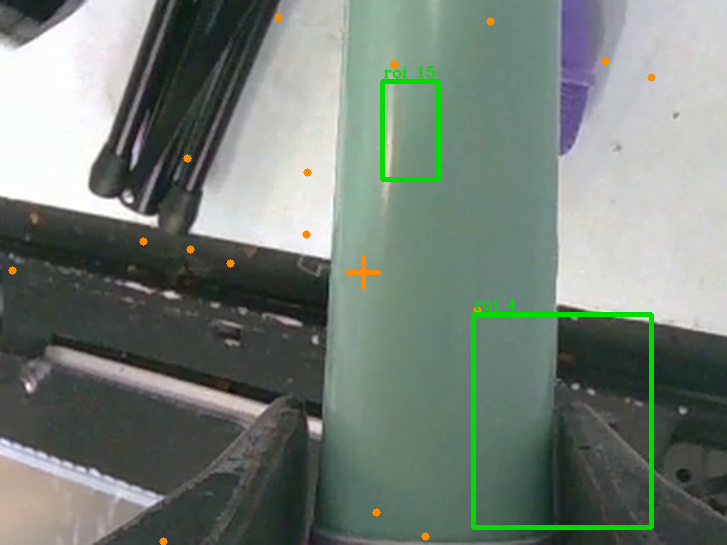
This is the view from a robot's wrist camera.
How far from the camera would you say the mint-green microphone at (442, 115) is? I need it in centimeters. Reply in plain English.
The mint-green microphone at (442, 115) appears at a camera distance of 12.3 centimeters.
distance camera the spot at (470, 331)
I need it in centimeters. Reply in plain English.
As far as I can tell, the spot at (470, 331) is 12.1 centimeters from the camera.
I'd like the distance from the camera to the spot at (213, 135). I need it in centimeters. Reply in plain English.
The range from the camera to the spot at (213, 135) is 45.8 centimeters.
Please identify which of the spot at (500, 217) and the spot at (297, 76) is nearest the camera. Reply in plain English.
In the comparison between the spot at (500, 217) and the spot at (297, 76), the closer to the camera is the spot at (500, 217).
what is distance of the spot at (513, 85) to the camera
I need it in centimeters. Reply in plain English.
The estimated depth of the spot at (513, 85) from the camera is 12.6 centimeters.
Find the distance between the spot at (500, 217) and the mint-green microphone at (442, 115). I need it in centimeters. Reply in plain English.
The vector from the spot at (500, 217) to the mint-green microphone at (442, 115) has a length of 1.5 centimeters.
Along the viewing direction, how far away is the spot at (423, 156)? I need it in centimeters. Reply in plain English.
The camera is separated from the spot at (423, 156) by 12.3 centimeters.
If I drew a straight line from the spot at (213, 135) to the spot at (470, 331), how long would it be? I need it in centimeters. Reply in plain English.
The spot at (470, 331) lies at a distance from the spot at (213, 135) of about 35.5 centimeters.
